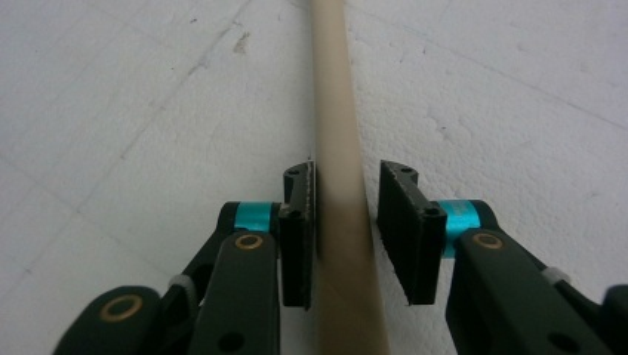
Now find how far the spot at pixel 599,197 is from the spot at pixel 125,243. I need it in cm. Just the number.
16.4
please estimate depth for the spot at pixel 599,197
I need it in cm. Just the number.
11.0
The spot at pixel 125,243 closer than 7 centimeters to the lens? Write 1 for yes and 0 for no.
0
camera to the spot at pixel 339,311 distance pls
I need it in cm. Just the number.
8.0
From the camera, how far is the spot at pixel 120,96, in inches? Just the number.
5.0
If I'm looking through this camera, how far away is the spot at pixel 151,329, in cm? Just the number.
4.5
